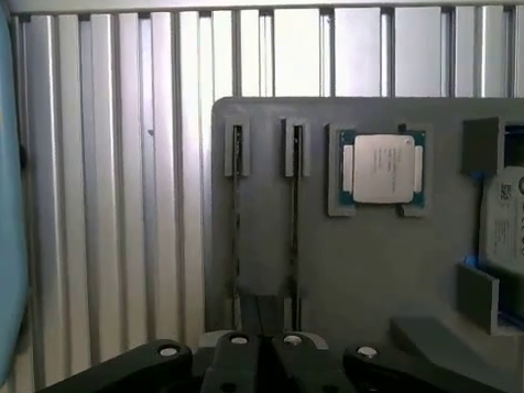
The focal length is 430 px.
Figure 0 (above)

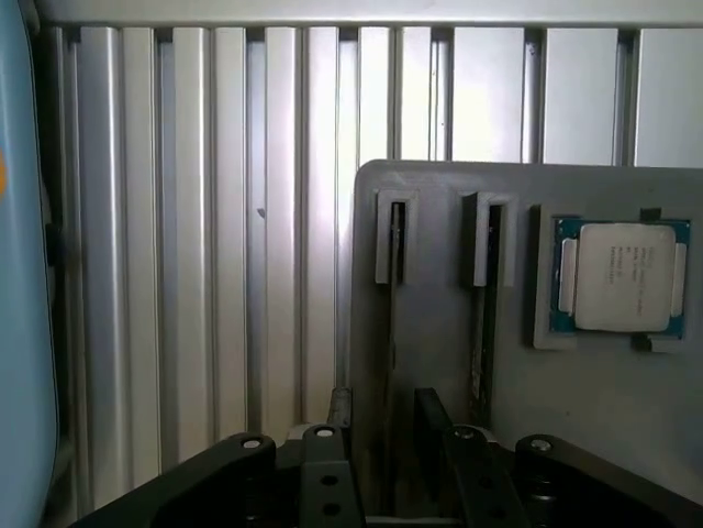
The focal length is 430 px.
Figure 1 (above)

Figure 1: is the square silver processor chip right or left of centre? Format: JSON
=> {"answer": "right"}
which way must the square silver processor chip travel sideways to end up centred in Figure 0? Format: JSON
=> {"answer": "left"}
